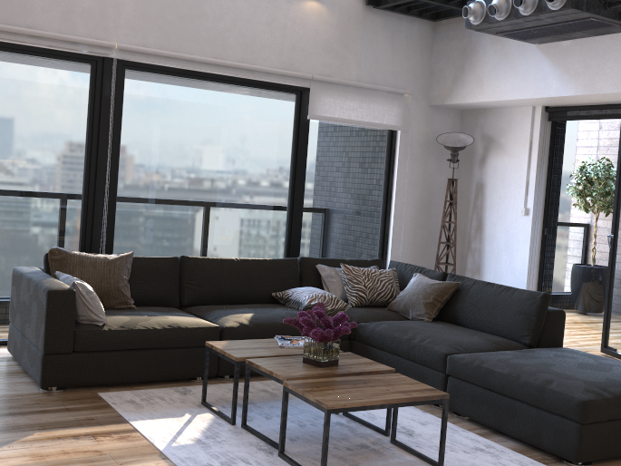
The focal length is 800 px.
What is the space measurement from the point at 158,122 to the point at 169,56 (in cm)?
50

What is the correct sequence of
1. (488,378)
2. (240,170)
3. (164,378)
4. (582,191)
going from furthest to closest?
(582,191) > (240,170) > (164,378) > (488,378)

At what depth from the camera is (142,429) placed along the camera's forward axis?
13.0 ft

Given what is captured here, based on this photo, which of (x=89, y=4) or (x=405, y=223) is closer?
(x=89, y=4)

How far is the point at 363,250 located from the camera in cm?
708

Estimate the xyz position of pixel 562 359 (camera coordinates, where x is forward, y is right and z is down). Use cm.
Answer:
(456, 144, 72)

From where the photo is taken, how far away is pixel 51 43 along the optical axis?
216 inches

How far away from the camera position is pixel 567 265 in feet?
32.6

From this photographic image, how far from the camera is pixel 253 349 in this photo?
4.34 metres

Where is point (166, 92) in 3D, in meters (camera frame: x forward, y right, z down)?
(6.03, -1.08, -1.05)

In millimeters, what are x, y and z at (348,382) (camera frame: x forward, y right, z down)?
(3770, 179, 696)

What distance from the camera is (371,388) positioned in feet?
12.1

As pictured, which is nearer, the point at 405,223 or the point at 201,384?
the point at 201,384

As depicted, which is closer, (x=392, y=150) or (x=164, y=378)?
(x=164, y=378)

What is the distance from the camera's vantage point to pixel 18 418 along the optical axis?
4034 millimetres

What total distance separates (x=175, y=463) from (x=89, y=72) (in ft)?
10.6

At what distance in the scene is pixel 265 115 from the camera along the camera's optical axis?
647 centimetres

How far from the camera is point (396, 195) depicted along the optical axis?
7107 mm

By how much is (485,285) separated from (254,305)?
1634 millimetres

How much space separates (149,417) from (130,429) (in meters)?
0.20

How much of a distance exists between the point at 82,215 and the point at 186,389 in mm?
1722

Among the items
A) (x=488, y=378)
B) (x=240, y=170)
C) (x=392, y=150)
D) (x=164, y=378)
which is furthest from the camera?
(x=392, y=150)

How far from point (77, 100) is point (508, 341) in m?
3.38
